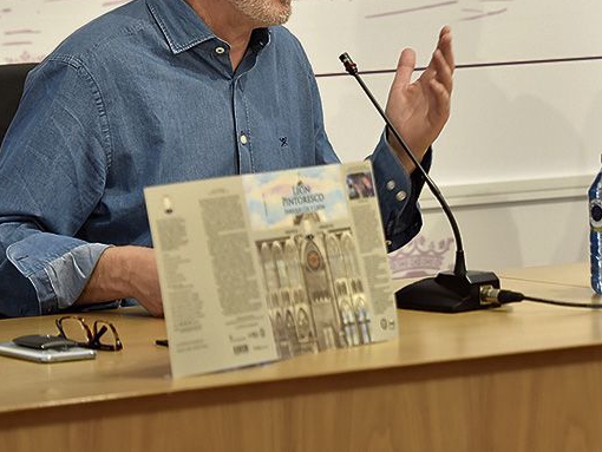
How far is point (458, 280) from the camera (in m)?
4.921
